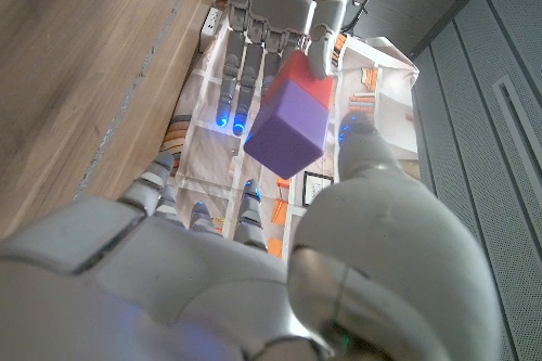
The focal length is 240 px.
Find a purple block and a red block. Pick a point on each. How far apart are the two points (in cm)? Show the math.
Purple block: pixel (291, 123), depth ≈ 14.5 cm
Red block: pixel (305, 71), depth ≈ 17.2 cm
Offset across the image ≈ 4.2 cm
Depth offset = 17.2 − 14.5 = 2.7 cm
Total distance = √(offset across the image² + depth offset²) = √(4.2² + 2.7²) = 5.0 cm
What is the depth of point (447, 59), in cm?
167.0
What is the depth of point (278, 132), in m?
0.150
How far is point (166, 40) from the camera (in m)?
0.493
